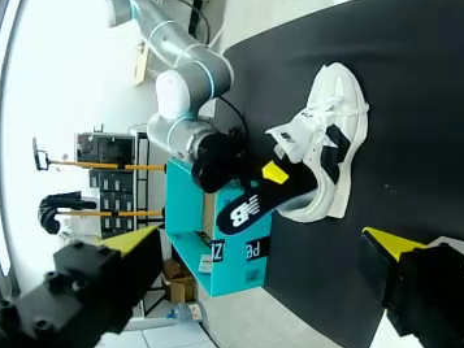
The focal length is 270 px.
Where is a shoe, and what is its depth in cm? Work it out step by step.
Location: (324, 135)
Edges: (293, 220), (336, 62)
Span in the image = sqrt((336 - 293)**2 + (220 - 62)**2) = 164 px
True span ~ 28.3 cm
Depth = focal length * true span / span in the image = 270 * 28.3 / 164 = 46.6 cm
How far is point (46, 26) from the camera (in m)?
2.33
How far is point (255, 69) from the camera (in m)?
0.77
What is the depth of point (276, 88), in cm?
67.8
